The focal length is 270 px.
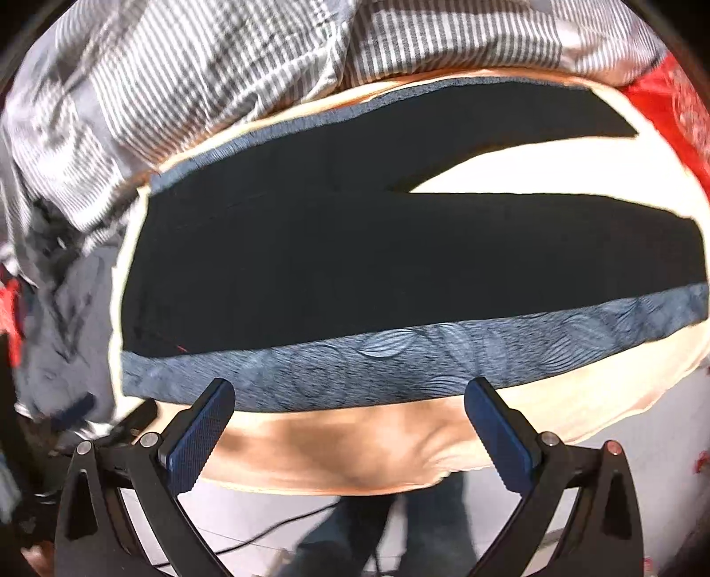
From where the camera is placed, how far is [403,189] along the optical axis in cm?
25.3

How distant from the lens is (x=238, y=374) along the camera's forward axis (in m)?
0.228

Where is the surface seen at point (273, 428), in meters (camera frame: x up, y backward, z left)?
(-0.117, -0.227, 0.069)

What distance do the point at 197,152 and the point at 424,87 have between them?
358 millimetres

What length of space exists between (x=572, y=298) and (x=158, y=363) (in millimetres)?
416

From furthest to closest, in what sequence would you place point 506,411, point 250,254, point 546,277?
point 250,254
point 546,277
point 506,411

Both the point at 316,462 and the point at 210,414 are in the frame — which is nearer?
the point at 210,414

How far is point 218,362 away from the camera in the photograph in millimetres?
235

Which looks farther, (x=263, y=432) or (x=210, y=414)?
(x=263, y=432)

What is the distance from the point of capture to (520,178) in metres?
0.225

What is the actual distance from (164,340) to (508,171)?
0.415 m

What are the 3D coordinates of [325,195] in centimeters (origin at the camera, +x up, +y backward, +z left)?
(10.9, -26.6, 2.4)

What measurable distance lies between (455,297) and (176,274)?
297 millimetres

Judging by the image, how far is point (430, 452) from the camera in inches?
7.79

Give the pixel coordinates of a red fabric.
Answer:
[666,112]

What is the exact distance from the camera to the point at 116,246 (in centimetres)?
37.2

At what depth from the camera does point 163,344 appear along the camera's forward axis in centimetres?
25.3

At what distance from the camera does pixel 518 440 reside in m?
0.066
